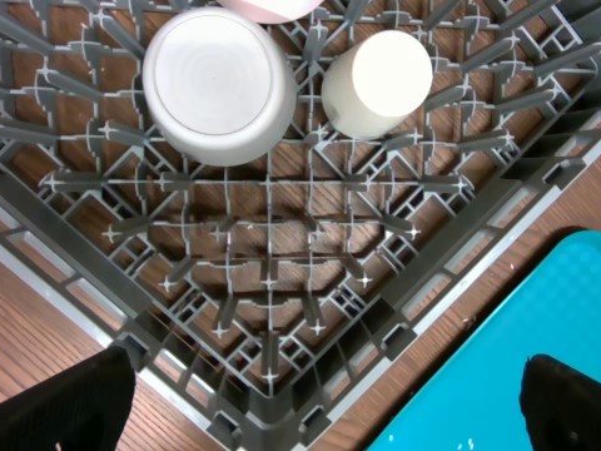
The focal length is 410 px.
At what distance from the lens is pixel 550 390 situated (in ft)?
0.265

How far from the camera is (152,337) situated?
33.7cm

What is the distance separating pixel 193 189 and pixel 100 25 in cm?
14.6

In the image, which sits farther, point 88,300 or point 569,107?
point 569,107

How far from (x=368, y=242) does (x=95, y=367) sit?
329mm

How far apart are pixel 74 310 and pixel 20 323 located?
5.75 inches

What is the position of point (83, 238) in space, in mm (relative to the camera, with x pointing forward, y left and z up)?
(368, 189, -12)

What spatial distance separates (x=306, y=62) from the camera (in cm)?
36.1

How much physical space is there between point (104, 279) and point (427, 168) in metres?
0.304

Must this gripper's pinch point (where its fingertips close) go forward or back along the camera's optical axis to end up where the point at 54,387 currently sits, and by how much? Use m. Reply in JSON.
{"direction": "back", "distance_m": 0.020}

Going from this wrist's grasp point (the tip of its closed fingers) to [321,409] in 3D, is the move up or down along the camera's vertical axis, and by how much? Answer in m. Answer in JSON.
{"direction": "down", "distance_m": 0.116}

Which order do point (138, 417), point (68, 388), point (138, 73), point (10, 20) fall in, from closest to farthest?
point (68, 388) < point (10, 20) < point (138, 73) < point (138, 417)

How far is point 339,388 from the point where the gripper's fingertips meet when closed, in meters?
0.265

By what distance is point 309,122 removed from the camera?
1.212 feet

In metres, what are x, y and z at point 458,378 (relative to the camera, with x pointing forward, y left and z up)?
(0.426, -0.171, -0.166)

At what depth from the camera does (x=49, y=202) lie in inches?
14.42

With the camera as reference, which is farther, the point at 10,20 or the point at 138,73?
the point at 138,73

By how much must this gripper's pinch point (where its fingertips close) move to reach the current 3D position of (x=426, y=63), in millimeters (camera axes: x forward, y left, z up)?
(178, -81, 145)

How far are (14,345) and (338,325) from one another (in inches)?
12.03

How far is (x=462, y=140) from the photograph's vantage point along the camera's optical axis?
1.256ft

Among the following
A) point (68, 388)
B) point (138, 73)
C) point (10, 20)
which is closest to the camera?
point (68, 388)

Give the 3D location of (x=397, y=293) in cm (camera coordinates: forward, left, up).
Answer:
(36.6, -8.9, -6.2)

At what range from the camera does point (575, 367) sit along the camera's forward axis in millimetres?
433

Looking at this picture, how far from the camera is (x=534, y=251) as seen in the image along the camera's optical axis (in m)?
0.416

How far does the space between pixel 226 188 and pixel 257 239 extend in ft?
0.184

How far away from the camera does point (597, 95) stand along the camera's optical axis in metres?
0.364

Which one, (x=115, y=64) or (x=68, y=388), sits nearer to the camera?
(x=68, y=388)
